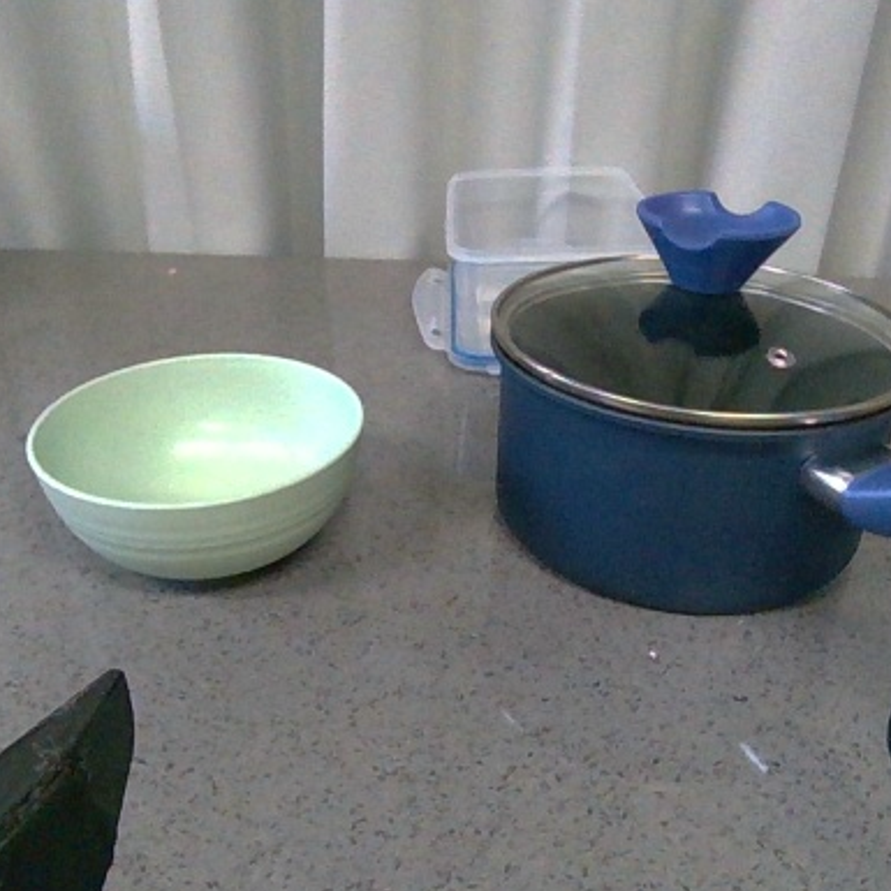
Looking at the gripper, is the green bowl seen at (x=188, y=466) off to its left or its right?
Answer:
Left
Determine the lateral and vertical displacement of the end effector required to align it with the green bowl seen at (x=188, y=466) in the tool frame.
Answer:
11.4 cm left; 13.3 cm down
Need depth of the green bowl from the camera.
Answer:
~42.4 cm
